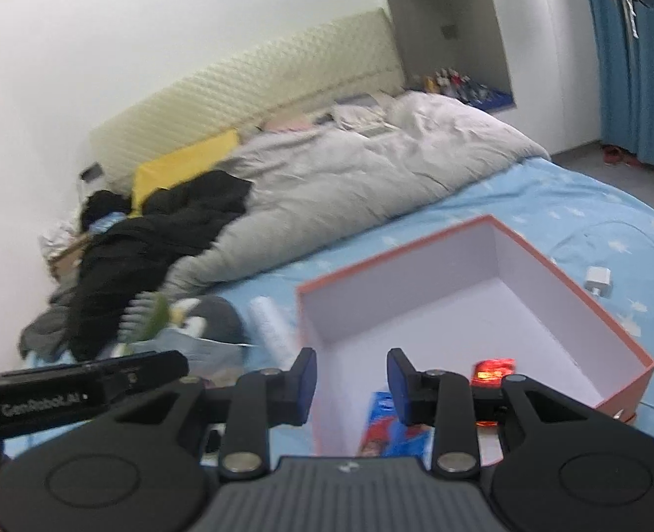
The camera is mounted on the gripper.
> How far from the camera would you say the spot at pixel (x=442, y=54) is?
5.9 ft.
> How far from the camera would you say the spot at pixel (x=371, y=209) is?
2.5 ft.
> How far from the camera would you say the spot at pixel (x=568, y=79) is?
5.0 ft.
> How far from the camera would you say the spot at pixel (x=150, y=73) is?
5.6 ft.
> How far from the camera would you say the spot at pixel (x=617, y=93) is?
4.8 ft.
